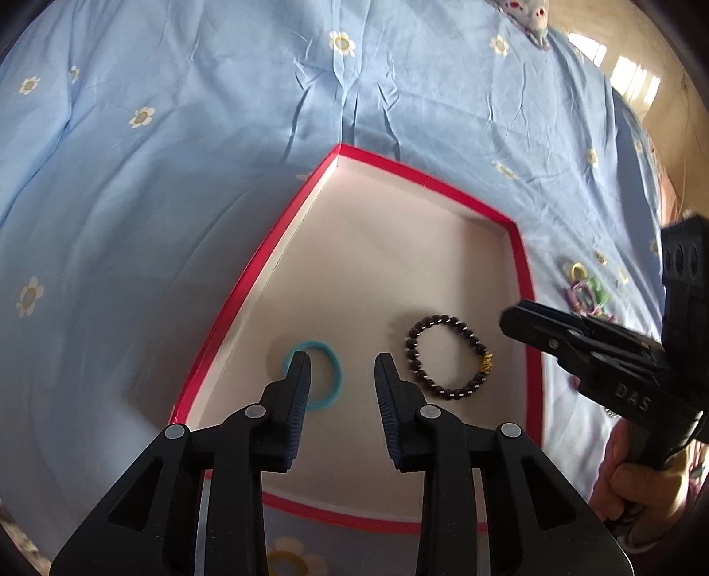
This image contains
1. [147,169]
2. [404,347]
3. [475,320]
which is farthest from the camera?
[147,169]

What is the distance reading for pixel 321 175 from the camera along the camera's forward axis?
226 mm

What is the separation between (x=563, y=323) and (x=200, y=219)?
26.4 centimetres

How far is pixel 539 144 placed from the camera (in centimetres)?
37.3

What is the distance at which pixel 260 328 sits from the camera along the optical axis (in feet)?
0.523

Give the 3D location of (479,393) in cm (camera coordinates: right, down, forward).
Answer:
(9.6, 7.1, 16.4)

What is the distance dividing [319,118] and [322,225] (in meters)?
0.218

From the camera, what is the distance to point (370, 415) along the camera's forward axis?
14.5 centimetres

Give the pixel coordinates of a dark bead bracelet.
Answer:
(444, 354)

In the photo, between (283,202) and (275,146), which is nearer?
(283,202)

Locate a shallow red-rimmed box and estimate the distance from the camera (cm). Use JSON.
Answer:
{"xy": [527, 282], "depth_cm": 20.7}

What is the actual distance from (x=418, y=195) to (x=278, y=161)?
159 mm

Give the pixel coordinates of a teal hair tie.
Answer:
(329, 369)

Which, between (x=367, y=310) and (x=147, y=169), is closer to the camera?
(x=367, y=310)

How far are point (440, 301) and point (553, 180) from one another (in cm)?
43.9

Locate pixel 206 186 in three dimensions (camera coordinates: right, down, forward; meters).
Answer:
(-0.132, -0.102, 0.230)

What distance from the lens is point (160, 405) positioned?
0.118 metres

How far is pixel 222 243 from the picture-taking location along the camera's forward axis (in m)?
0.182

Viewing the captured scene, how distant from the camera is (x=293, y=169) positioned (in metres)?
0.266

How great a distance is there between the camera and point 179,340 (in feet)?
0.460
